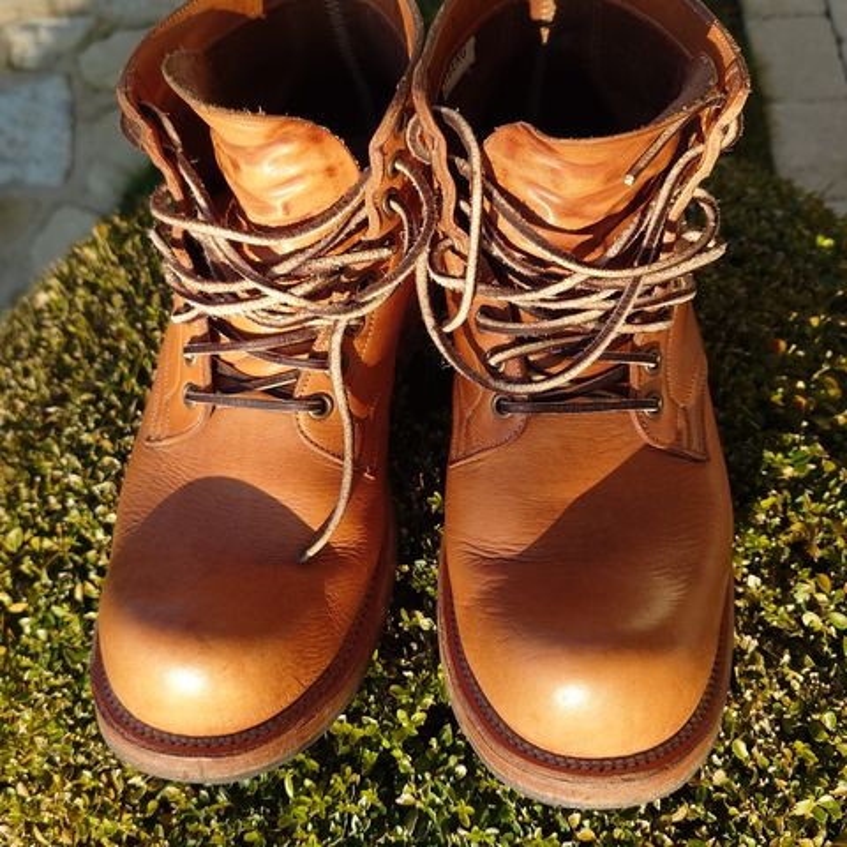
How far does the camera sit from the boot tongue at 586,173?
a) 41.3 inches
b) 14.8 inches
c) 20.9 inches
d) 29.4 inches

c) 20.9 inches

